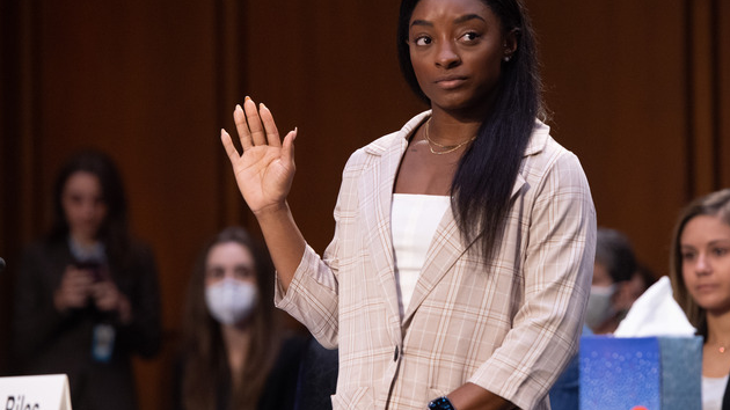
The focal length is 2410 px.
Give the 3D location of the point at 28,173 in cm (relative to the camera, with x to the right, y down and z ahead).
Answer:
(-188, -18, 1343)

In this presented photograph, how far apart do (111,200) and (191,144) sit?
353cm

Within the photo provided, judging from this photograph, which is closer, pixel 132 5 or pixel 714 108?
pixel 714 108

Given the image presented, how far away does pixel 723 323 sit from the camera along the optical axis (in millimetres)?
6447

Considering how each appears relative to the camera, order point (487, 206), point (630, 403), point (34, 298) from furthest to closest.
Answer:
1. point (34, 298)
2. point (487, 206)
3. point (630, 403)

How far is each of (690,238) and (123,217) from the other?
3.23 m

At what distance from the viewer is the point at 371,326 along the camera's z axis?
3.77 metres

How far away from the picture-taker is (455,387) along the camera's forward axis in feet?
12.0

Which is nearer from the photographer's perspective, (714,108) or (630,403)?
(630,403)

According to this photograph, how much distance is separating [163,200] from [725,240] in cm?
668

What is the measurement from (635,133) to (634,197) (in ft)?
0.94

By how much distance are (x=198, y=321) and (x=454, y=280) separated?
535 cm

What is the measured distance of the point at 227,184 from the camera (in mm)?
12610

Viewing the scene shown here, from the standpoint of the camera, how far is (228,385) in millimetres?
8506

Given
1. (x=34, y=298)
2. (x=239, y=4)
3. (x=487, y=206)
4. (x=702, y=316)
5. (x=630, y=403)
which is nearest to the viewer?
(x=630, y=403)

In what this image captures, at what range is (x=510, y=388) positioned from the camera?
11.5ft

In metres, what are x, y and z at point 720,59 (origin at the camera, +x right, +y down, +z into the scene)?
(1.54, -0.63, 10.45)

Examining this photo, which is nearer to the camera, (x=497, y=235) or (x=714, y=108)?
(x=497, y=235)

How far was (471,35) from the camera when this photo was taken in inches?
148

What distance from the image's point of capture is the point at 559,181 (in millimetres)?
3730

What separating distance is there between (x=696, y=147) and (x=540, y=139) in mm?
6806

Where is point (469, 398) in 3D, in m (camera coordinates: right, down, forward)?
(0.15, 0.28, 3.48)

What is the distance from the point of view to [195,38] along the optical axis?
12831 mm
